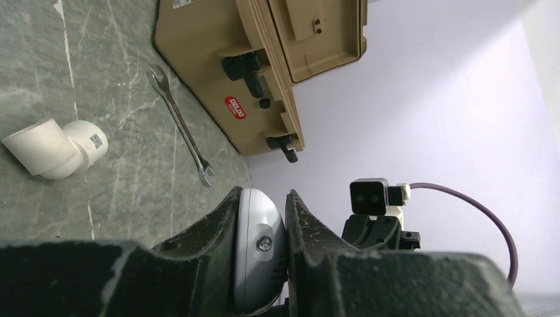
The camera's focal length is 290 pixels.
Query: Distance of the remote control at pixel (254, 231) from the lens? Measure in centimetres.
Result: roughly 10.9 cm
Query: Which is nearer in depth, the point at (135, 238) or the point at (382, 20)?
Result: the point at (135, 238)
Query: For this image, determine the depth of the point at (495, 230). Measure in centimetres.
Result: roughly 78.7 cm
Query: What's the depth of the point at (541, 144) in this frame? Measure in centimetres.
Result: roughly 77.4 cm
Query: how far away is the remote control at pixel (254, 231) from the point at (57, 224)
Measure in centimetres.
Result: roughly 20.8 cm
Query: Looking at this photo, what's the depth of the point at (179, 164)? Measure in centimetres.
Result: roughly 44.6 cm
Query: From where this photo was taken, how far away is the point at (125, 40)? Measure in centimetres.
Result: roughly 38.8 cm
